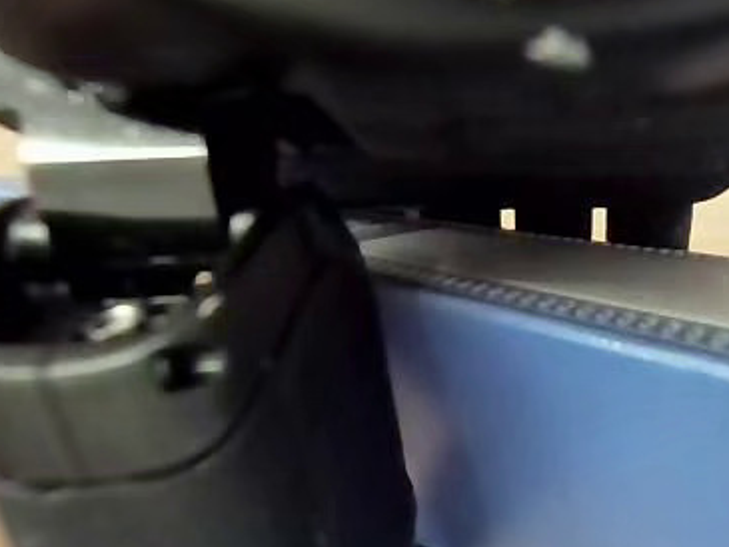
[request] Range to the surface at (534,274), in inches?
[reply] The image puts the surface at (534,274) at a depth of 2.7 inches.
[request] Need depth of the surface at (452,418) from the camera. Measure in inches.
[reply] The surface at (452,418) appears at a camera distance of 3.0 inches.
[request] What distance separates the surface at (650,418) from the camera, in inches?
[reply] The surface at (650,418) sits 2.1 inches from the camera.
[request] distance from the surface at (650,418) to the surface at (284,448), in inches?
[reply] The real-world distance between the surface at (650,418) and the surface at (284,448) is approximately 1.4 inches.
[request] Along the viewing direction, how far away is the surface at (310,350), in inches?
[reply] From the viewpoint of this photo, the surface at (310,350) is 2.4 inches away.
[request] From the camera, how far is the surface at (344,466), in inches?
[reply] The surface at (344,466) sits 2.6 inches from the camera.
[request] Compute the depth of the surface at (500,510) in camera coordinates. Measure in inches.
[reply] Seen from the camera, the surface at (500,510) lies at a depth of 3.0 inches.
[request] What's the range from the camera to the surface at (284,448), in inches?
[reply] In this image, the depth of the surface at (284,448) is roughly 2.3 inches.
